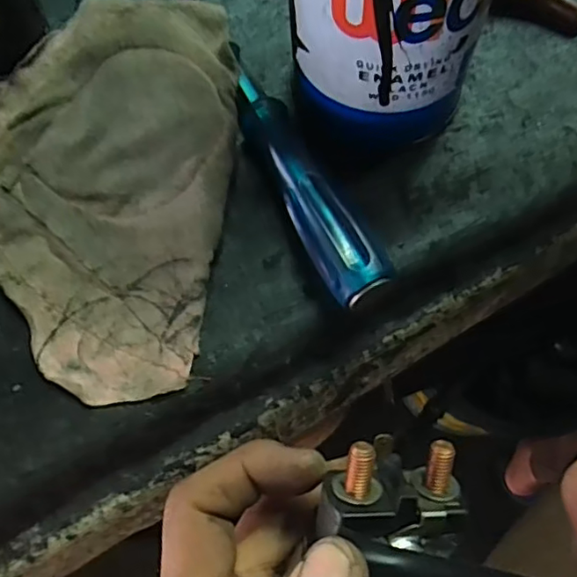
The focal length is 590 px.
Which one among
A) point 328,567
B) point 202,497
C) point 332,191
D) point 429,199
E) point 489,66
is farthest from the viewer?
point 489,66

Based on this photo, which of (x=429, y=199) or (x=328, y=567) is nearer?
(x=328, y=567)

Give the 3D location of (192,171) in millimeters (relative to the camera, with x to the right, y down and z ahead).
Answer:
(-40, -49, 256)

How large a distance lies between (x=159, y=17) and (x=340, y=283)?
148 millimetres

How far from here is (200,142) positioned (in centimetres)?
25.6

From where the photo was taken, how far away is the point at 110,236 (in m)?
0.263

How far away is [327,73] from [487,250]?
10.8 cm

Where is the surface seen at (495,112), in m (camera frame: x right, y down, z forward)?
(0.102, -0.086, 0.282)

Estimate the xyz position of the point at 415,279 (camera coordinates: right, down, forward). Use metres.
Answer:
(0.058, -0.004, 0.263)

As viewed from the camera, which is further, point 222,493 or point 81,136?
point 81,136

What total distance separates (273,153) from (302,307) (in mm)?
68

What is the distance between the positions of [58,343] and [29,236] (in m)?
0.052

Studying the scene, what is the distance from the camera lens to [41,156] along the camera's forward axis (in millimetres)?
271

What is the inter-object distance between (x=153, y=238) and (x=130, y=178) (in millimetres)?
29

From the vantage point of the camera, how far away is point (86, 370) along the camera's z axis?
24.6 cm

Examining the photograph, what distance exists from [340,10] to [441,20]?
3.6 cm

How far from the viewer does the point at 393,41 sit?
0.700 feet

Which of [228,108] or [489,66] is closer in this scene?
[228,108]

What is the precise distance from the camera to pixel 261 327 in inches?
9.81

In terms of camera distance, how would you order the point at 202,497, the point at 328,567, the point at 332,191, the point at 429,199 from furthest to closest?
the point at 429,199, the point at 332,191, the point at 202,497, the point at 328,567

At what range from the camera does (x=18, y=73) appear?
0.957ft

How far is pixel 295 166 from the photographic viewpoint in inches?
9.87

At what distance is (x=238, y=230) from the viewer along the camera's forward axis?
26.8 cm
